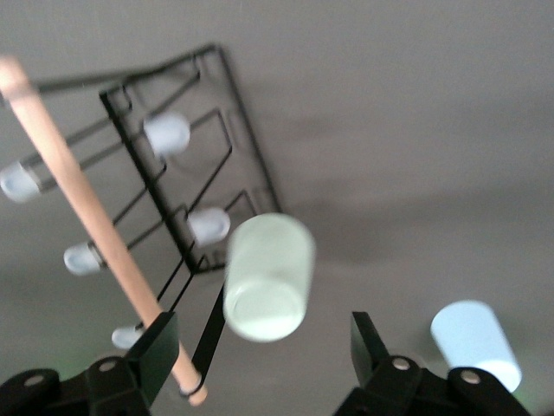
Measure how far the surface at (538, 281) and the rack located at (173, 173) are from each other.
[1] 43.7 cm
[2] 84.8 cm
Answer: 1
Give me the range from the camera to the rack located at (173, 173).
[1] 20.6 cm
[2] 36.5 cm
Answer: 2
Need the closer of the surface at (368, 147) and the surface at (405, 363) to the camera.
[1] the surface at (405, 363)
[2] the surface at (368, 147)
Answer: 1
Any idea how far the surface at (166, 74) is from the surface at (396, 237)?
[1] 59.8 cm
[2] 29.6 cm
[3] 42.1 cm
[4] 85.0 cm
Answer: 2
